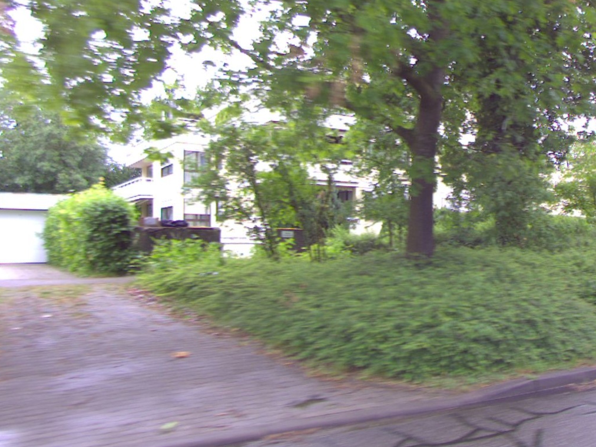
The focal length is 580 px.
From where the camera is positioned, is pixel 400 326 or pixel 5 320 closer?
pixel 400 326

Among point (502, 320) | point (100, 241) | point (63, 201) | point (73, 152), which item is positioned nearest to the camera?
point (502, 320)

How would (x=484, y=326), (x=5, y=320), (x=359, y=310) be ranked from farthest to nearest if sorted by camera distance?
(x=5, y=320)
(x=359, y=310)
(x=484, y=326)

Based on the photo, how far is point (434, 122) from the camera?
31.2ft

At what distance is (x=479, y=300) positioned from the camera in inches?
282

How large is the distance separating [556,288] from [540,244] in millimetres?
4254

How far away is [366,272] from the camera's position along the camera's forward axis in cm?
941

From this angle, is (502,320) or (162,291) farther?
(162,291)

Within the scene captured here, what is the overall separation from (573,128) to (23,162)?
1893 inches

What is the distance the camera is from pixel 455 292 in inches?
271

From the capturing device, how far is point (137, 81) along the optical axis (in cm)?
737

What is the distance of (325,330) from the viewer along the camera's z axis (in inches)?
287

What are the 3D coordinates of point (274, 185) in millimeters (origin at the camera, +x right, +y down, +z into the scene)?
(-583, -1010, 16418)

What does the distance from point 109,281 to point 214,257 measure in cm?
282

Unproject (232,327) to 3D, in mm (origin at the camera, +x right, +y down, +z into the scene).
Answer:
(-952, 1498, 9012)

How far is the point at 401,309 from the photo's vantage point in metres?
6.94

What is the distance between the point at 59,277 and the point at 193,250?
312 centimetres

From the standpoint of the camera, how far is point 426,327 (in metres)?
6.61

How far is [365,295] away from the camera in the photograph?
302 inches

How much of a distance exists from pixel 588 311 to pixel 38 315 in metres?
8.54

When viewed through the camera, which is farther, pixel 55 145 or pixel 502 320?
pixel 55 145

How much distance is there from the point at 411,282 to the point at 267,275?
3.00 m

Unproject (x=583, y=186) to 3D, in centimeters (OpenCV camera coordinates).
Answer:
(1139, -143, 2173)
